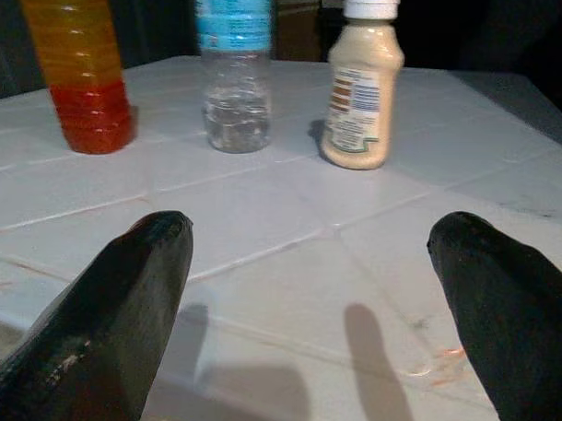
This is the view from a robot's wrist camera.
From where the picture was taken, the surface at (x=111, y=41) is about 327 mm away.
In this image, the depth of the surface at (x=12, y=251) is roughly 233 mm.
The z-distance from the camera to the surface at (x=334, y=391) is 156 mm.
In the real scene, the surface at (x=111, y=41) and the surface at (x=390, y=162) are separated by 274 mm, point to point.
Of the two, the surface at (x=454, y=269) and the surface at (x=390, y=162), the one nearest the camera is the surface at (x=454, y=269).
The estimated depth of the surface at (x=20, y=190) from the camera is 302 mm.
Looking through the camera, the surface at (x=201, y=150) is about 377 mm away.
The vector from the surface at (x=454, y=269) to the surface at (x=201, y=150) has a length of 321 mm.
